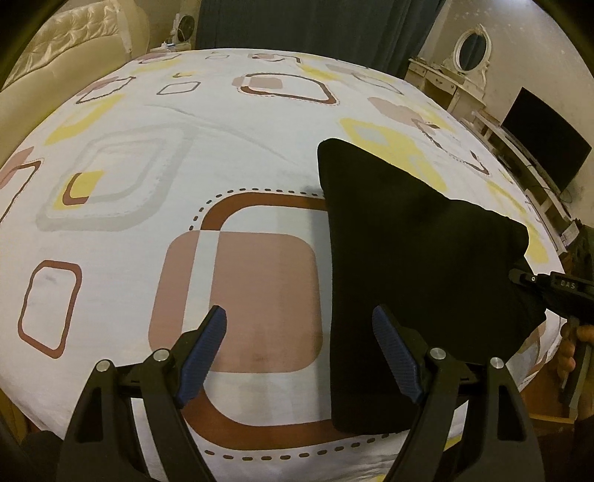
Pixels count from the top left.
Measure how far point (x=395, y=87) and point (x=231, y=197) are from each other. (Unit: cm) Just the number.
112.1
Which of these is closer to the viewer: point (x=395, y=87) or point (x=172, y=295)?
point (x=172, y=295)
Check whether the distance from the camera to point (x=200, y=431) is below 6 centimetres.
nope
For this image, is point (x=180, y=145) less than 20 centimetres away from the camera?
nope
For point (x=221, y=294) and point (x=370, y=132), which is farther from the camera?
point (x=370, y=132)
